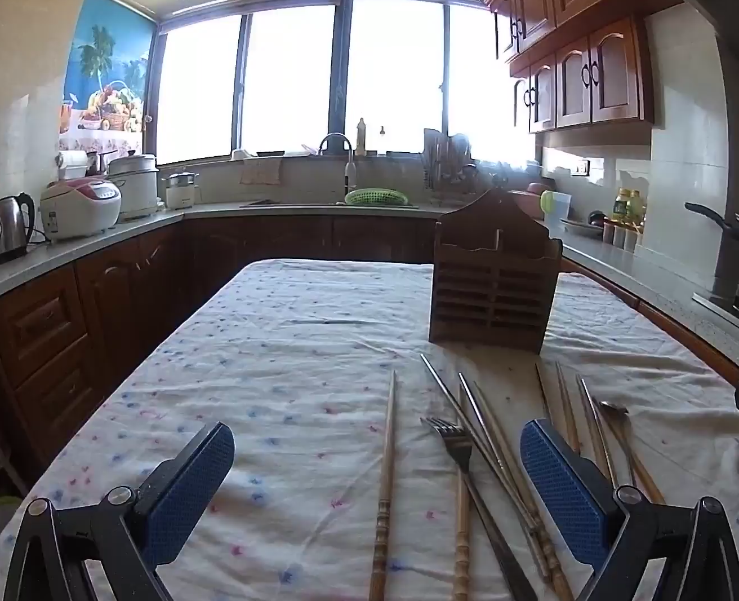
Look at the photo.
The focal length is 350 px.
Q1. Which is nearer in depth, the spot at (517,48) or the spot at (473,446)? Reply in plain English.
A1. Pretty sure it's the spot at (473,446).

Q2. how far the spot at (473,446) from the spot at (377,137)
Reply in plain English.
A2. Estimated: 1.97 metres.

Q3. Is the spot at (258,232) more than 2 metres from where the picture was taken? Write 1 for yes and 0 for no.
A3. 0

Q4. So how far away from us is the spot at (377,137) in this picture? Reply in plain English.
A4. About 1.89 metres from the camera.

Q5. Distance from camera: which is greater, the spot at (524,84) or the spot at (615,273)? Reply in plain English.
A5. The spot at (524,84) lies farther out.

